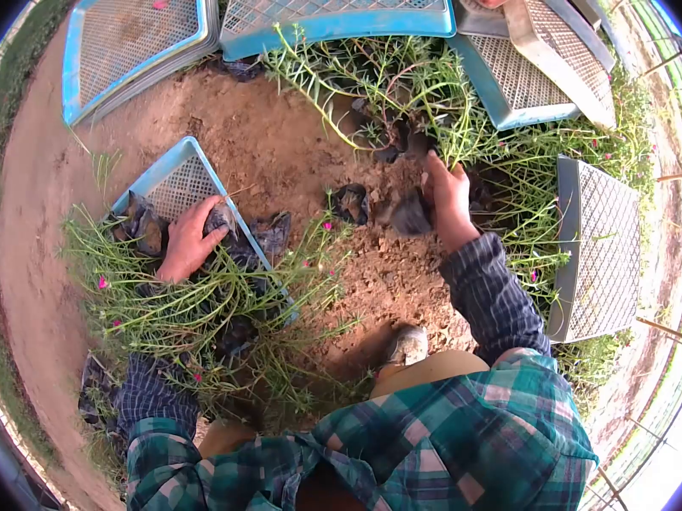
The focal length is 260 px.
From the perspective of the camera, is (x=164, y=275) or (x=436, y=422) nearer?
(x=436, y=422)

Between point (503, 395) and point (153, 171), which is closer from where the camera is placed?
point (503, 395)

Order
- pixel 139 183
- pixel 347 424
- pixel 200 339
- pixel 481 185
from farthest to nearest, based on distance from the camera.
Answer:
pixel 481 185, pixel 139 183, pixel 200 339, pixel 347 424

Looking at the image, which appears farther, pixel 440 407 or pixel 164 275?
pixel 164 275

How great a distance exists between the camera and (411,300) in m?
0.563

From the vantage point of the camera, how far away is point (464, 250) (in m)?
0.331

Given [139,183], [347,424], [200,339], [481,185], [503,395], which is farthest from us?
[481,185]

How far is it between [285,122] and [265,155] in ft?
0.265

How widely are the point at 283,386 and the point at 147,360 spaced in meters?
0.247

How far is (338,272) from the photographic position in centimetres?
53.5

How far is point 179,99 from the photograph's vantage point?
43.4 centimetres

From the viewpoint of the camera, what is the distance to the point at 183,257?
35.8 cm

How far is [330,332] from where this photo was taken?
1.826 ft

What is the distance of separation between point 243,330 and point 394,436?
38.8 centimetres

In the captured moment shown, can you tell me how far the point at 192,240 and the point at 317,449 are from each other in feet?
1.137

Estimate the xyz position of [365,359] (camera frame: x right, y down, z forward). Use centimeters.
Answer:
(5.6, 24.0, 57.2)

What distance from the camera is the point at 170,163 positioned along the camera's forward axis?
42.4cm

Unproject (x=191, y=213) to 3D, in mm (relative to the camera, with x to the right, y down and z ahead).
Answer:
(-256, -72, 395)

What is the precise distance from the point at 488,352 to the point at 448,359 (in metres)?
0.112

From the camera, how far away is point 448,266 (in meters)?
0.360

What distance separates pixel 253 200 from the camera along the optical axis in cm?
49.8

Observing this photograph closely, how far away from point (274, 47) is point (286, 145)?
0.219 meters

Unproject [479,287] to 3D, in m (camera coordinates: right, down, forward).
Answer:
(0.192, 0.045, 0.329)
